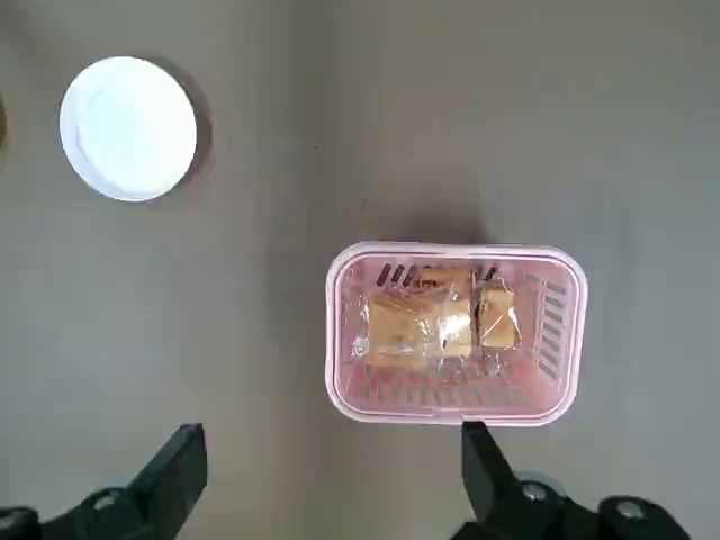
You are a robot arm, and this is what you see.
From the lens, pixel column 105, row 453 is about sixty-seven centimetres away.
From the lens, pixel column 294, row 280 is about sixty-two centimetres away.
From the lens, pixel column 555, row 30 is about fifty-five centimetres away.
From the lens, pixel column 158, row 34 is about fifty-seven centimetres away.
